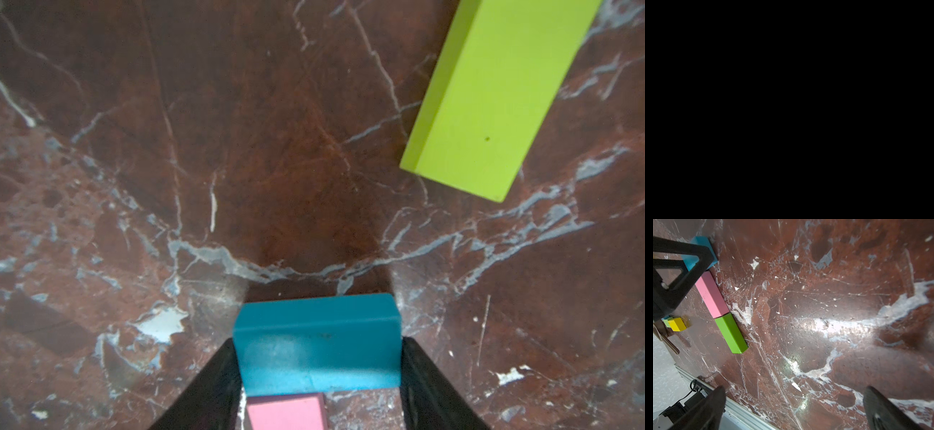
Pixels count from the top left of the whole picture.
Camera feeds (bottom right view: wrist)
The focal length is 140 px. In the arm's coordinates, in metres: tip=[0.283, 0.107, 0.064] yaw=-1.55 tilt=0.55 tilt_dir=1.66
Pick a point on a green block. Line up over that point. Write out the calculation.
Green block: at (731, 333)
Going straight down, the gripper lands at: (825, 341)
Offset right in the image ≈ -0.137 m
Offset up in the image ≈ -0.035 m (as if seen from straight overhead; perspective puts the point's pixel above the landing spot)
Image right, in the arm's axes = (cos(yaw), sin(yaw)) = (cos(-1.55), sin(-1.55)) = (0.021, -1.000)
Image up, in the arm's axes = (-sin(yaw), cos(yaw)) = (1.000, 0.021)
Move = offset right · image right + offset up · image up = -0.137 · (0.021, -1.000) + (-0.035) · (1.000, 0.021) = (-0.038, 0.136) m
Target = tip + move = (0.283, 0.107) + (-0.038, 0.136) = (0.245, 0.243) m
Distance to move = √((-0.038)² + 0.136²) = 0.141 m
Lined up before moving (within 0.02 m)? 0.141 ≥ 0.02, so no
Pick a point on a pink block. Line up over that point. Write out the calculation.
Pink block: at (711, 295)
Going straight down, the gripper lands at: (825, 341)
Offset right in the image ≈ -0.163 m
Offset up in the image ≈ 0.016 m
Image right, in the arm's axes = (cos(yaw), sin(yaw)) = (cos(-1.55), sin(-1.55)) = (0.021, -1.000)
Image up, in the arm's axes = (-sin(yaw), cos(yaw)) = (1.000, 0.021)
Move = offset right · image right + offset up · image up = -0.163 · (0.021, -1.000) + 0.016 · (1.000, 0.021) = (0.013, 0.163) m
Target = tip + move = (0.283, 0.107) + (0.013, 0.163) = (0.296, 0.270) m
Distance to move = √(0.013² + 0.163²) = 0.164 m
Lined up before moving (within 0.02 m)? 0.164 ≥ 0.02, so no
